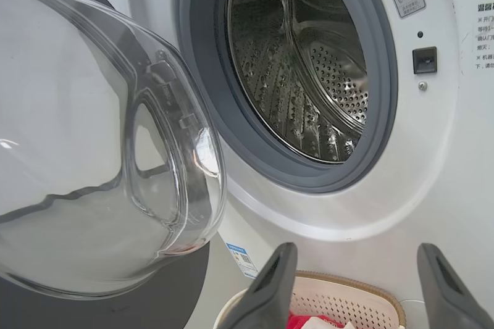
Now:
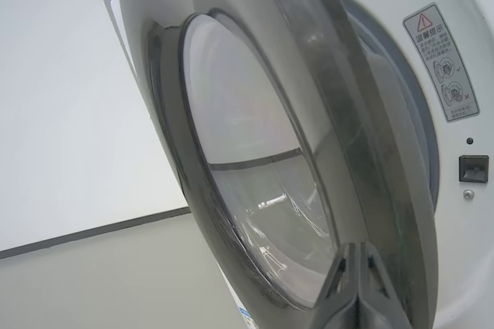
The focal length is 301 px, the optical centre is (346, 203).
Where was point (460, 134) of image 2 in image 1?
[412, 28]
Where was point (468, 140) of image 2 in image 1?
[419, 33]
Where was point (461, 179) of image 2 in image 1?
[415, 72]
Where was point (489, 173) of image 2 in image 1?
[438, 63]
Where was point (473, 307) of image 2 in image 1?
[430, 187]
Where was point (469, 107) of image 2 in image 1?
[417, 2]
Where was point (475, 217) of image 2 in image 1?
[428, 106]
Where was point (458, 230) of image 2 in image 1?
[415, 122]
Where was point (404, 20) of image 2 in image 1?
out of view
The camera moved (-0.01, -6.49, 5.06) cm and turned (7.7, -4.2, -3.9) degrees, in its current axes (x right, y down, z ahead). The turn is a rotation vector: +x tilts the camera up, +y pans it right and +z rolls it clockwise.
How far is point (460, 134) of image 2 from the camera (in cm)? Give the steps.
Same point in image 1: (412, 28)
Lens distortion: small
Without the rotation = (412, 28) rotated by (-7.7, 4.2, 3.9) degrees = (440, 81)
Parallax in y = 81 - 134 = -53 px
Pixels from centre = 81 - 203 = -122 px
Depth = (focal length * move down - pixels from centre * move ahead) / parallax = (301 * (-6.49) - (-122) * 5.06) / (-53) = (-1953.49 - (-617.32)) / (-53) = -1336.17 / (-53) = 25.2 cm
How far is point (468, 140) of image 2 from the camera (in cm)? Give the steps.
Same point in image 1: (419, 33)
Lens distortion: small
Without the rotation = (419, 33) rotated by (-7.7, 4.2, 3.9) degrees = (447, 86)
Parallax in y = 86 - 140 = -54 px
Pixels from centre = 86 - 203 = -117 px
Depth = (focal length * move down - pixels from centre * move ahead) / parallax = (301 * (-6.49) - (-117) * 5.06) / (-54) = (-1953.49 - (-592.02)) / (-54) = -1361.47 / (-54) = 25.2 cm
